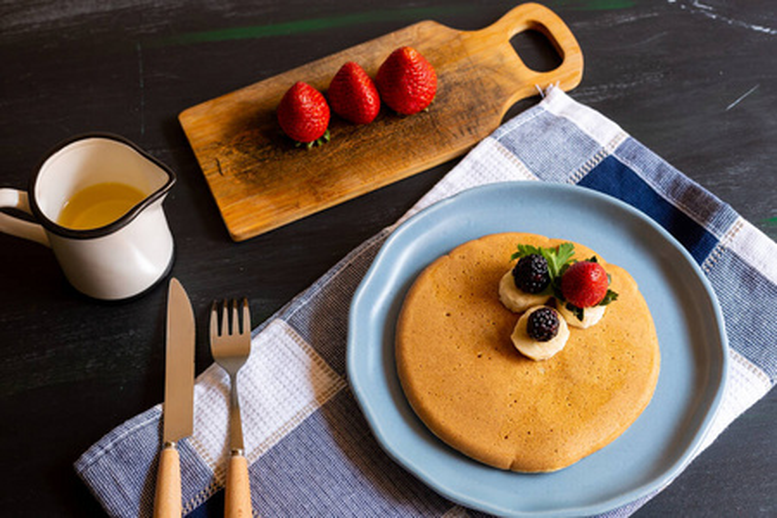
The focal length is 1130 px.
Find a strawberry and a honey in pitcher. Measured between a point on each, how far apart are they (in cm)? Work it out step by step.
Strawberry: pixel (406, 82), depth ≈ 81.3 cm
Honey in pitcher: pixel (99, 204), depth ≈ 75.3 cm
Offset in the image plane ≈ 22.6 cm
Depth offset = 81.3 - 75.3 = 6.0 cm
Straight-line distance = sqrt(offset in the image plane^2 + depth offset^2) = sqrt(22.6^2 + 6.0^2) = 23.4 cm
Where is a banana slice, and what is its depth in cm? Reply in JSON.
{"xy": [539, 346], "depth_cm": 69.9}
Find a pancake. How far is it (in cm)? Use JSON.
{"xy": [510, 382], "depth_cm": 70.0}
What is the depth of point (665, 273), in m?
0.755
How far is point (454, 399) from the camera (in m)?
0.694
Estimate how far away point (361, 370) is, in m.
0.710
